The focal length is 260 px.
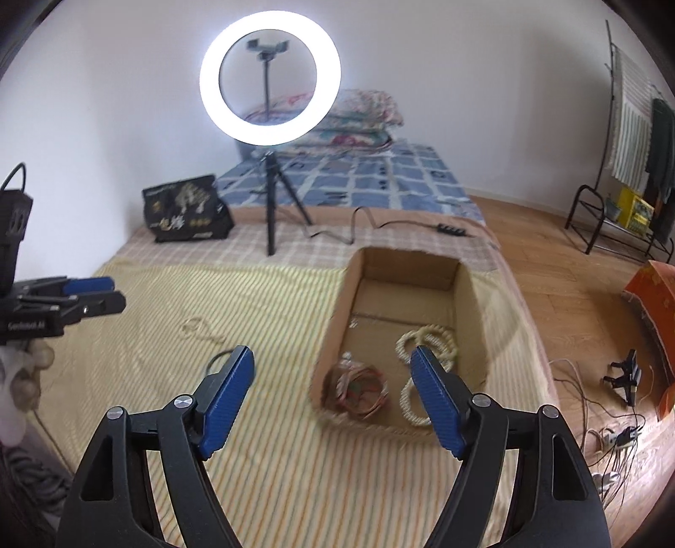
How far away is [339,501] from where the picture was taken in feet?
0.61

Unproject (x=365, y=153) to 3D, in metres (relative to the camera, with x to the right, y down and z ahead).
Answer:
(0.156, -0.587, 1.091)

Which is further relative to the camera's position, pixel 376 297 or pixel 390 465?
pixel 376 297

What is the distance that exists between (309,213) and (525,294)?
2.883ft

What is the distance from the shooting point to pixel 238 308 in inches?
15.36

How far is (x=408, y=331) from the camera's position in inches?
13.35

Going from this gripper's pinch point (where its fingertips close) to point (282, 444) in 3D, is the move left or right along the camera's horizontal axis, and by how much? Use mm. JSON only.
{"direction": "left", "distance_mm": 55}

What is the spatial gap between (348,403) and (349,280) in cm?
16.4

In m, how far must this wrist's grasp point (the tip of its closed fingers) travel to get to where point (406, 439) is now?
0.17

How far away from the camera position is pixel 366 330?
13.61 inches

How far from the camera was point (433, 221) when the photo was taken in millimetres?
580

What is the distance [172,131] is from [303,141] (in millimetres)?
609

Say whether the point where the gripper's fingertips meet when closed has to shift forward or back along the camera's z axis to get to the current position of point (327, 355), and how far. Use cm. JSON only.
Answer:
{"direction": "forward", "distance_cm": 14.4}

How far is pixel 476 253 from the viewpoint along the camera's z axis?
474mm

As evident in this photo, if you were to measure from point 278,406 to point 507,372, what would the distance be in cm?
29.7

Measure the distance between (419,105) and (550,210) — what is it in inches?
49.60

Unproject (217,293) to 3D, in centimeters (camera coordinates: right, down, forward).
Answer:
(-19.7, 2.2, 41.6)

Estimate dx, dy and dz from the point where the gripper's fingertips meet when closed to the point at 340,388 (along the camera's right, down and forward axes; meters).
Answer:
(0.007, 0.076, 0.128)

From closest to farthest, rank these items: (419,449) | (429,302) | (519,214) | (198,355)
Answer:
(419,449)
(198,355)
(429,302)
(519,214)

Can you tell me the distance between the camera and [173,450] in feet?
0.16

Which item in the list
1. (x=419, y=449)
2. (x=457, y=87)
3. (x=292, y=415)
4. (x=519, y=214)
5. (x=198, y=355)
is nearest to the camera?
(x=419, y=449)

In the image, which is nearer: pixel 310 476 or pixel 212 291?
pixel 310 476

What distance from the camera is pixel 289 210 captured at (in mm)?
640

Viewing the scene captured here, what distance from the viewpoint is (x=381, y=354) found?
1.036ft

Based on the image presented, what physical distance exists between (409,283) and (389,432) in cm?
25.3

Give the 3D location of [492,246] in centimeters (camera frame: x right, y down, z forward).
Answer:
(36.5, -7.8, 50.6)

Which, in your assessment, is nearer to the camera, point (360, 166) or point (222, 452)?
point (222, 452)
